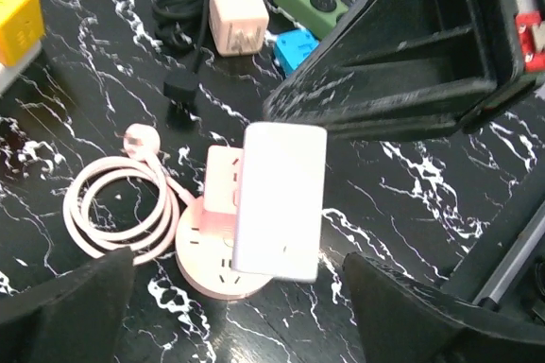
> If the pink socket block near (x=222, y=172) were picked up and set down right beside the blue plug near (x=294, y=46), would it have moved mostly away from the camera or toward the camera?
away from the camera
> If the arm drove the camera straight at either of the pink socket block near (x=222, y=172) or the blue plug near (x=294, y=46) at the same speed, which would leave more time to stop before impact?
the blue plug
